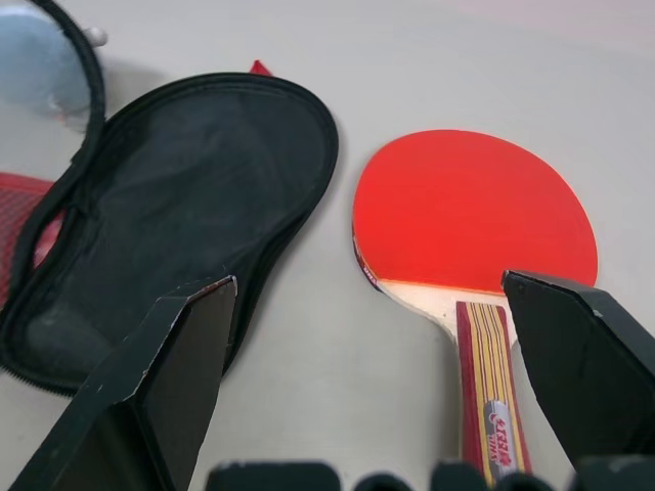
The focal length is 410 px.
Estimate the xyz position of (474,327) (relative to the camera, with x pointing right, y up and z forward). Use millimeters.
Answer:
(78, -42, 208)

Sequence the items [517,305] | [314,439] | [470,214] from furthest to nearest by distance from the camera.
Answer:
[470,214] → [314,439] → [517,305]

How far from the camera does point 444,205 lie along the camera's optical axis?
262mm

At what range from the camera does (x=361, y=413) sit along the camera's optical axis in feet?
0.625

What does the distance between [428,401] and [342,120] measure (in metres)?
0.218

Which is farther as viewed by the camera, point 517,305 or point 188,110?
point 188,110

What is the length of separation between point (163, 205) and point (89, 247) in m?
0.050

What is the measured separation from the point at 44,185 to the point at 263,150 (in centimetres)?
14.3

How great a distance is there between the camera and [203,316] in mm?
80

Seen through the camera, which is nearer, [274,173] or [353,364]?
[353,364]

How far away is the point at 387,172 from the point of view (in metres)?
0.277

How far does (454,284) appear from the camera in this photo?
0.227 meters

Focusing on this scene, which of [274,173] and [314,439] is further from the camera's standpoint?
[274,173]

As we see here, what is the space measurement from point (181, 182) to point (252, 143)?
5.9 cm

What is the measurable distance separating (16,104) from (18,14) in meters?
0.071

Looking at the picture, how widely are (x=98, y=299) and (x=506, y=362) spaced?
21.5 centimetres

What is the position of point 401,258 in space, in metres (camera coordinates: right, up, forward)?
(0.046, -0.007, 0.237)

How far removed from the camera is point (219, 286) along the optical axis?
92 mm

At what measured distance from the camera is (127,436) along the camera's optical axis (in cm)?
5.7

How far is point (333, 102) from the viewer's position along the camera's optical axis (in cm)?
33.2

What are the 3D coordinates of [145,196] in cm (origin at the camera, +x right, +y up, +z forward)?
(-11.6, 3.3, 26.4)

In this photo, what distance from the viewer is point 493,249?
0.795 ft

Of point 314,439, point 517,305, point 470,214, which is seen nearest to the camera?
point 517,305
